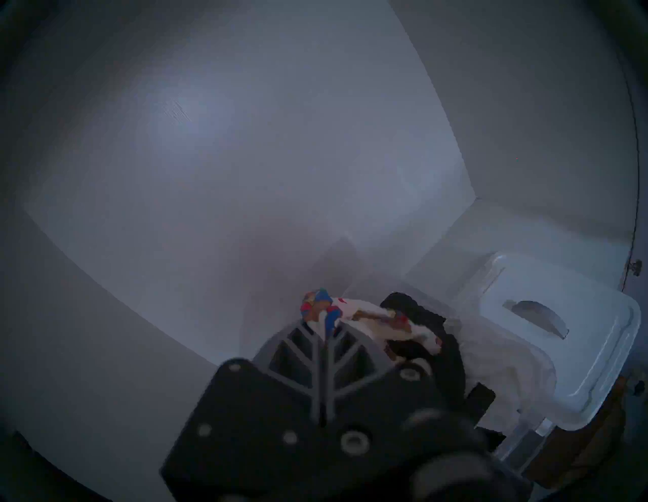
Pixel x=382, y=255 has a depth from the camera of 73.1 cm.
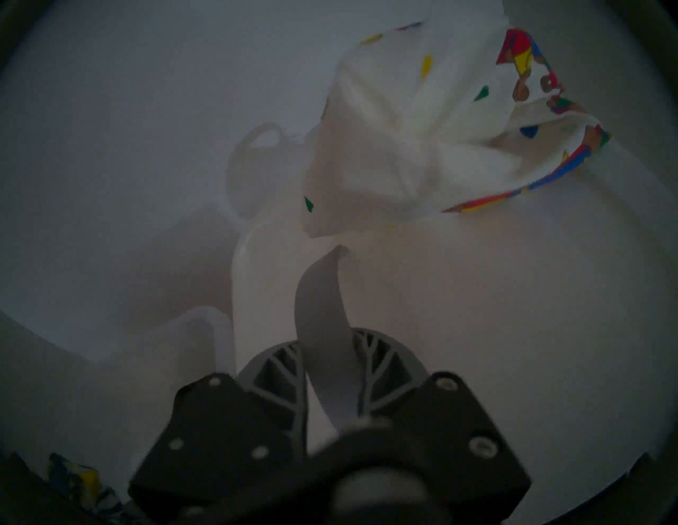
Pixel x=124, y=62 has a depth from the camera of 19.3 cm.
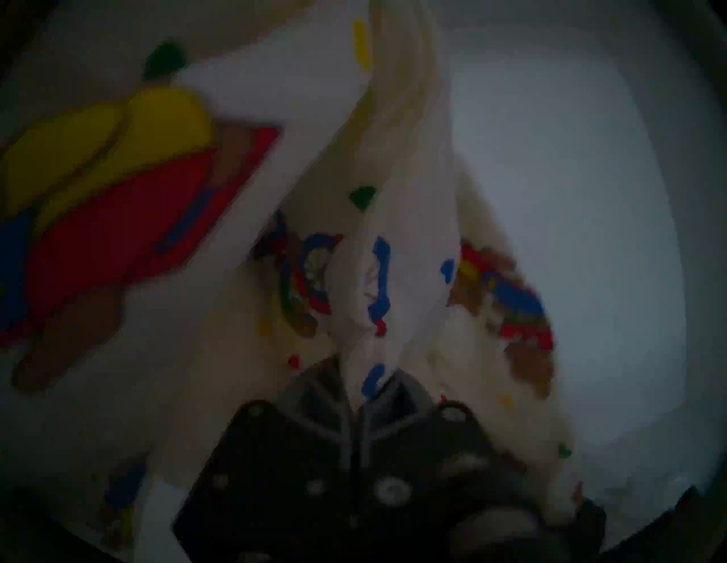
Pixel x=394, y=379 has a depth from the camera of 9.5 cm.
